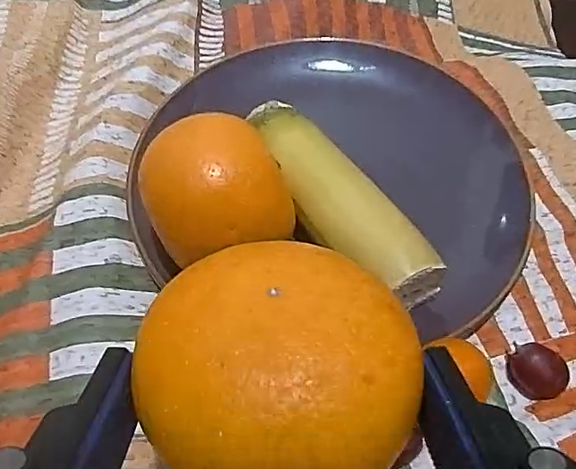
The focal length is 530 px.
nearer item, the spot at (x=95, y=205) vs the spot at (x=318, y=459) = the spot at (x=318, y=459)
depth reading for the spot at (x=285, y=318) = 0.098 m
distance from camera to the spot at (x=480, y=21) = 0.421 m
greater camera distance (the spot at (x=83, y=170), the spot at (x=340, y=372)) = the spot at (x=83, y=170)
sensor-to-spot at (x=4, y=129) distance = 0.260 m
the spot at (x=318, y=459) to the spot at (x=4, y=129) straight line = 0.255 m
